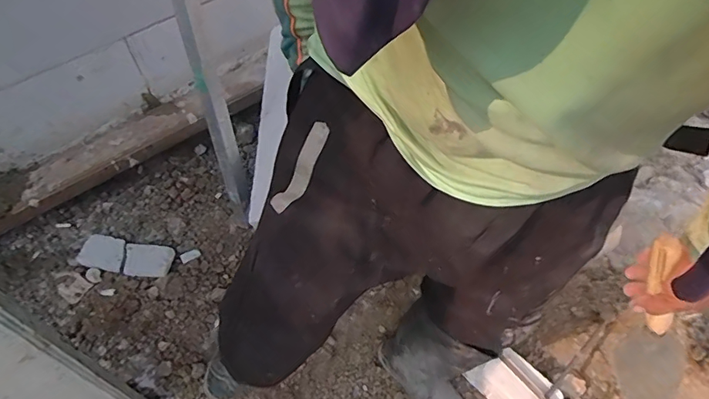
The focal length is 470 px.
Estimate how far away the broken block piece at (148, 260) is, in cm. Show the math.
Edge pixels: (125, 256), (174, 259)
True size ~ 11.6 cm
Size in pixels = sqrt((174 - 125)**2 + (259 - 256)**2) = 49 px
Depth = focal length * true size / size in pixels = 470 * 11.6 / 49 = 111.3 cm
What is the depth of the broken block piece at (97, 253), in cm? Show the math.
Edge pixels: (80, 248), (124, 257)
True size ~ 10.5 cm
Size in pixels = sqrt((124 - 80)**2 + (257 - 248)**2) = 45 px
Depth = focal length * true size / size in pixels = 470 * 10.5 / 45 = 109.7 cm
